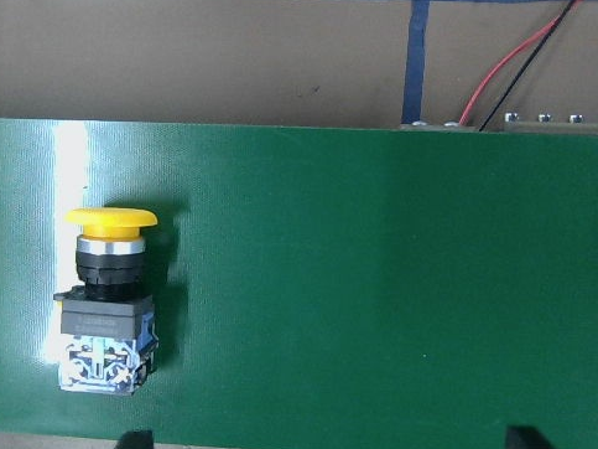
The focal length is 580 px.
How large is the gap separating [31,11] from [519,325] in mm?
320

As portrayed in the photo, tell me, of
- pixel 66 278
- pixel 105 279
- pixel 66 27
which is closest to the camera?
pixel 105 279

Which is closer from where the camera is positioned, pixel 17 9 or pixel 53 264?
pixel 53 264

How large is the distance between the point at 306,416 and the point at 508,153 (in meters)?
0.150

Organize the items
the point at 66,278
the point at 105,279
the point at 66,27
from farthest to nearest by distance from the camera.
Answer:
1. the point at 66,27
2. the point at 66,278
3. the point at 105,279

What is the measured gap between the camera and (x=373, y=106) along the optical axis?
1.089 ft

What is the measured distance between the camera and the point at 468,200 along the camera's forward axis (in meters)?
0.262

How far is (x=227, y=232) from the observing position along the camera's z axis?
0.269 metres

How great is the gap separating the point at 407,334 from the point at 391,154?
0.083 metres

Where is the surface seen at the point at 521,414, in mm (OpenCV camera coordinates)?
(101, 86, 263)

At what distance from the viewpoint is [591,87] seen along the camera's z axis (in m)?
0.325

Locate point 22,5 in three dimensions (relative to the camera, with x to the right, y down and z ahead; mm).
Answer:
(-164, -130, 340)

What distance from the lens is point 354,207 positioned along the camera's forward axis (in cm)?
26.5

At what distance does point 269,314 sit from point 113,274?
0.073 m

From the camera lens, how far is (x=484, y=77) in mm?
328

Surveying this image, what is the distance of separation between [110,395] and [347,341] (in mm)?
115

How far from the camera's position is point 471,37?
0.328 meters

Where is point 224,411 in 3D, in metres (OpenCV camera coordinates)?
(-0.035, 0.087, 0.268)

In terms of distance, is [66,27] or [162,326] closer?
[162,326]

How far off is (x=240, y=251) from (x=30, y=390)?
12.2 centimetres

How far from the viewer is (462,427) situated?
0.263m

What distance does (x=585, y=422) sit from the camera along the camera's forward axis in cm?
26.1

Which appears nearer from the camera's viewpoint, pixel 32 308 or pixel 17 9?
pixel 32 308
